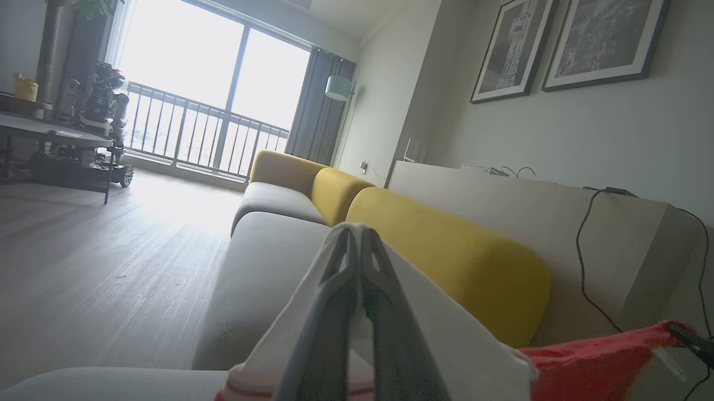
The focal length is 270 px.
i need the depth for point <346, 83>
3146 millimeters.
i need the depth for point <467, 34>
1935 millimeters.
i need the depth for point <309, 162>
2829 millimeters.
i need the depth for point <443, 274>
823 millimeters.
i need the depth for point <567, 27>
1220 millimeters.
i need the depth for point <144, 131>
3218 millimeters.
